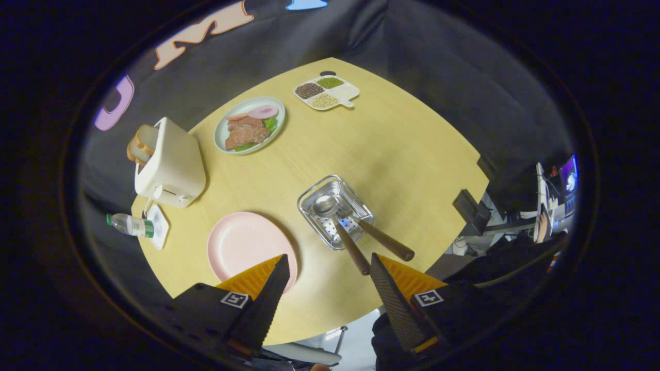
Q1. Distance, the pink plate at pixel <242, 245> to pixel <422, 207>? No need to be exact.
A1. 0.39 metres

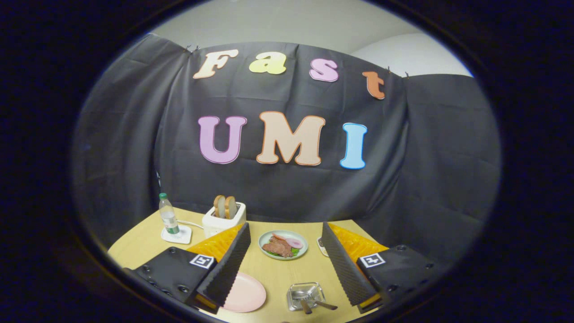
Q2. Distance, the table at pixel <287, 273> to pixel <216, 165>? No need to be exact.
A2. 0.68 metres

